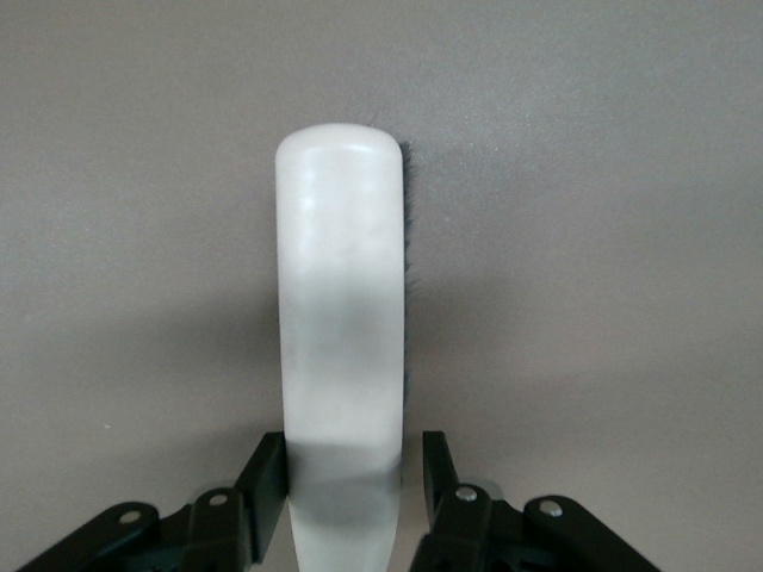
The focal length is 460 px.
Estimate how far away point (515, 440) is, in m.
0.18
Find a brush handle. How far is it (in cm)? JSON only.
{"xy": [337, 172], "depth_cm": 13.3}
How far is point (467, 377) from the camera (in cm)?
17.8
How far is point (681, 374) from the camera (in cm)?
17.8
